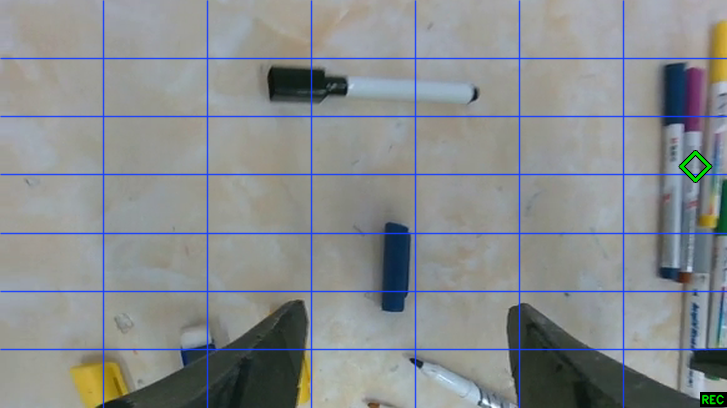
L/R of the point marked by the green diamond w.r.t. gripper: Right.
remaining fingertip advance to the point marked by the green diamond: 16.8 cm.
